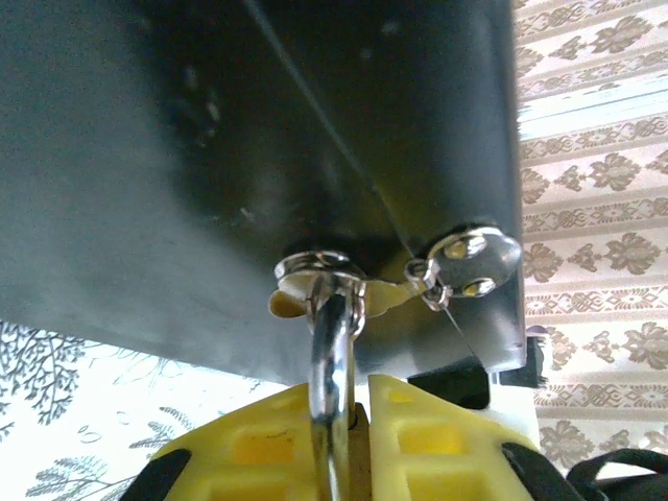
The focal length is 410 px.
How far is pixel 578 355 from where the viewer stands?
2.057 feet

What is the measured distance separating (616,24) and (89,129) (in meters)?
0.716

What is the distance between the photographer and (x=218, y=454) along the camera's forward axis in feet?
0.204

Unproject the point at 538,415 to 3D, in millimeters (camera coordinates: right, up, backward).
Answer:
(311, -256, -625)

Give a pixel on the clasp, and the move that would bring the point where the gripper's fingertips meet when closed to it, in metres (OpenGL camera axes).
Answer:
(318,273), offset (-0.005, 0.031, 0.027)

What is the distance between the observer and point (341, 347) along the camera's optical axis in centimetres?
6.2

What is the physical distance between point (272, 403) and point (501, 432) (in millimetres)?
41

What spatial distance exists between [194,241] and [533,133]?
2.620 ft

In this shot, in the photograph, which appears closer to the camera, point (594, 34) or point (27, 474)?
point (27, 474)

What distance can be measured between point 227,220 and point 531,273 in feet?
2.344

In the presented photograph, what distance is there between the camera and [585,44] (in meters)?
0.584

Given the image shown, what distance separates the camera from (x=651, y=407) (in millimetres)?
576

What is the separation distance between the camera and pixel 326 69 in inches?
1.59

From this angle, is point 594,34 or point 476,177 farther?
point 594,34

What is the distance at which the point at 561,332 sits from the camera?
0.645 m

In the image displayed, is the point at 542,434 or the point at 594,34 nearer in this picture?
the point at 594,34

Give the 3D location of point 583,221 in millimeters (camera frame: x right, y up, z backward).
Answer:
(411, 49, -674)

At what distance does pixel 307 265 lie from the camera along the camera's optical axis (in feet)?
0.219
